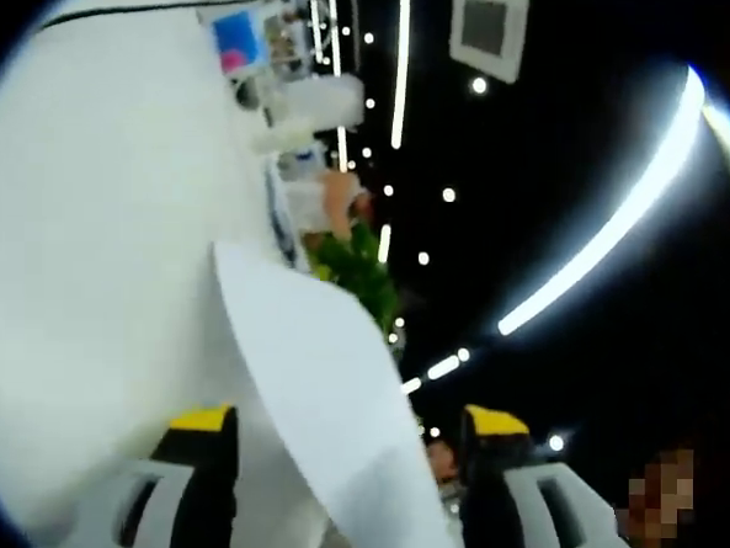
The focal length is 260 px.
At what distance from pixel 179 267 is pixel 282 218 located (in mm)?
523

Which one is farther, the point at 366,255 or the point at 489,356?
the point at 489,356

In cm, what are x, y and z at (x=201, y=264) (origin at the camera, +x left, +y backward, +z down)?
(11.9, -16.5, -0.9)

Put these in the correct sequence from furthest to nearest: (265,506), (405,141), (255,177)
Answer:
(405,141) > (255,177) > (265,506)

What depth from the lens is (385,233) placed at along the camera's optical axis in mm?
5721

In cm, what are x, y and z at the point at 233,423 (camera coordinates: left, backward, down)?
(5.7, -9.0, 6.4)

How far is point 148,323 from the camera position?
8.8 cm

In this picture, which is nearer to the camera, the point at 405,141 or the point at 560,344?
the point at 560,344

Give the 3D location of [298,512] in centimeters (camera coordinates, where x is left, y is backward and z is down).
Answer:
(6.3, -16.9, 22.9)

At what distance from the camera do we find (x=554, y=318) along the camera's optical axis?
7.445ft

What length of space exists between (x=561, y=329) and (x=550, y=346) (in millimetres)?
284

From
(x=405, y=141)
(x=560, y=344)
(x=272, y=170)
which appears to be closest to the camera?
(x=272, y=170)

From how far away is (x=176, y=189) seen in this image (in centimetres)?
13.8

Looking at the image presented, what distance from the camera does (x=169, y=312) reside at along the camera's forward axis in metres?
0.109

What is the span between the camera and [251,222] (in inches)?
14.60

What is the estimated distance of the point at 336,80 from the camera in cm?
414.6

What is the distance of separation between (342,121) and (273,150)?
5008 millimetres

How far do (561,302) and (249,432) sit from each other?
9.519 ft

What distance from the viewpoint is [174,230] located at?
131 mm

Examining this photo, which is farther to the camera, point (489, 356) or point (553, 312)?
point (489, 356)

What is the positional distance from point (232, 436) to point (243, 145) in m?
0.450

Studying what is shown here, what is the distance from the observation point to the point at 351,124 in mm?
4759

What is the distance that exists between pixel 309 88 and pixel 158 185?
5.290m
